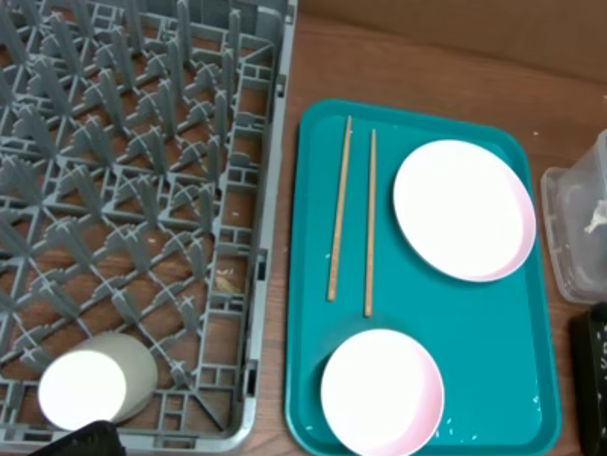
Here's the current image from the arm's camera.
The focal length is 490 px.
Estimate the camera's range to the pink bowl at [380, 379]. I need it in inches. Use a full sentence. The depth of the pink bowl at [380, 379] is 19.0 in.
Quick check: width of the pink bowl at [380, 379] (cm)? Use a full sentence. Width-wise, the pink bowl at [380, 379] comes in at 11.8 cm.
